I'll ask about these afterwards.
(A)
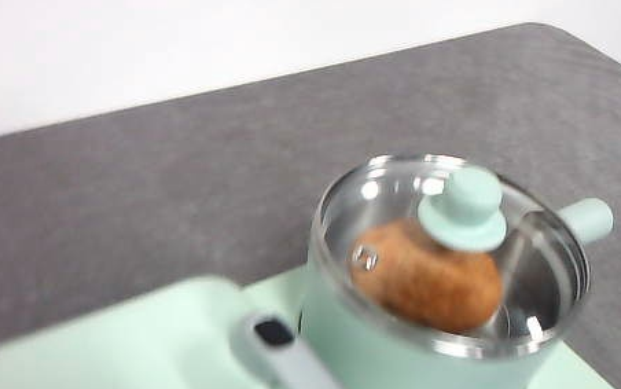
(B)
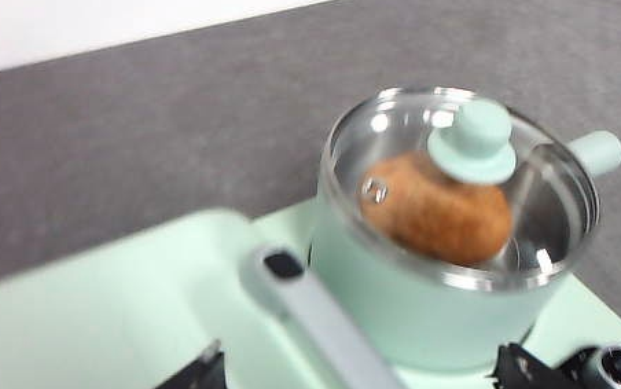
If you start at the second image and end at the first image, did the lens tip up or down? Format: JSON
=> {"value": "up"}
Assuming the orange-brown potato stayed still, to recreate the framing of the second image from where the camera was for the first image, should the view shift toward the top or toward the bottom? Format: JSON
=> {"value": "toward the bottom"}
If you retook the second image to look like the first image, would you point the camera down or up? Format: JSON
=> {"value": "up"}
